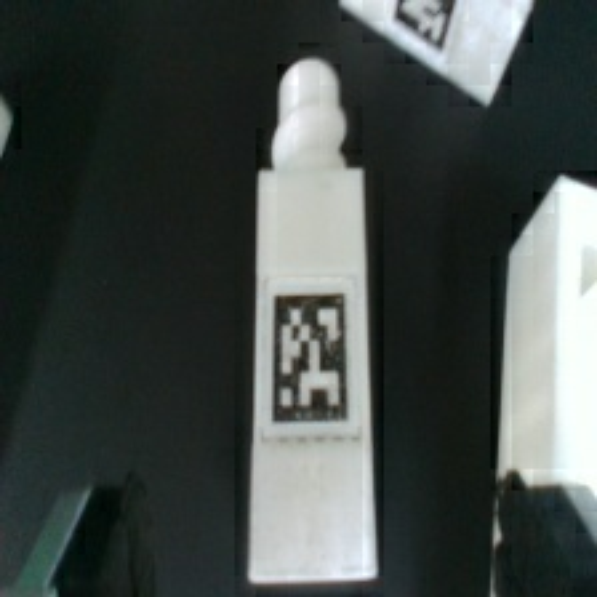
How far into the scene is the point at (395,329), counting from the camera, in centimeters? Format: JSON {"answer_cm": 14}
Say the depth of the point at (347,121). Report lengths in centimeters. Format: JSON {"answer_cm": 15}
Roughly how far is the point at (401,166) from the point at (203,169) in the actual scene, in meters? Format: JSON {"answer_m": 0.07}
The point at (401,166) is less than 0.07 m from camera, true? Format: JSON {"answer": false}
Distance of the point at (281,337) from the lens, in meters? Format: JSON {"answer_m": 0.11}
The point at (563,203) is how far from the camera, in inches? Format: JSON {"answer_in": 5}
